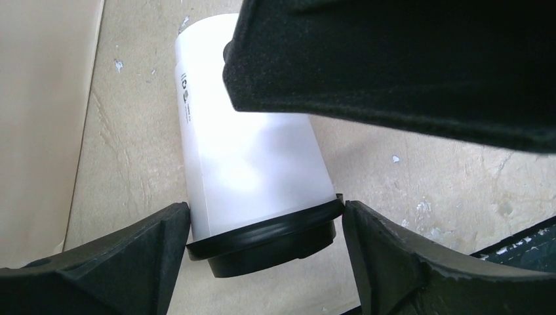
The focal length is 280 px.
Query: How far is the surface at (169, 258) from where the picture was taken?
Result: 12.0 cm.
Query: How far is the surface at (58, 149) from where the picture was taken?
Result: 16.7 cm.
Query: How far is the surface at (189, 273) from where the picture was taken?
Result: 19.8 cm.
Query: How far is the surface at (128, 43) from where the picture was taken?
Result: 19.1 cm.
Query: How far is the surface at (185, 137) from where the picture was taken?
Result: 14.2 cm.
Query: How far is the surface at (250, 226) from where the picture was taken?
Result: 11.5 cm.
